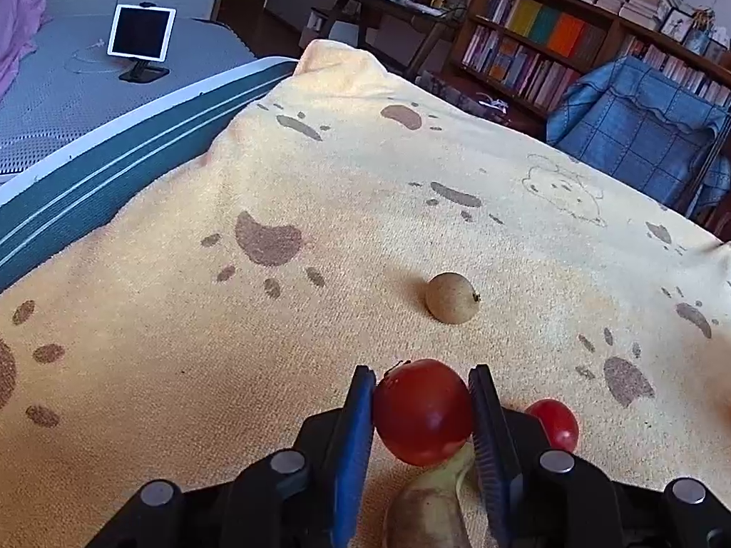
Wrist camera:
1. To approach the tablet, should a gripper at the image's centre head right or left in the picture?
left
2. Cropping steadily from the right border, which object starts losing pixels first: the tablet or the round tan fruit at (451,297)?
the round tan fruit
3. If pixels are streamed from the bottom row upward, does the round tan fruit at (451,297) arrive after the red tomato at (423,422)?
yes
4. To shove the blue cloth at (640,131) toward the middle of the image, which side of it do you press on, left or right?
right
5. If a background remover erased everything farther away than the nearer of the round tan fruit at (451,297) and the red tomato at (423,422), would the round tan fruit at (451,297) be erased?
yes
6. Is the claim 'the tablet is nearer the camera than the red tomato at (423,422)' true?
no
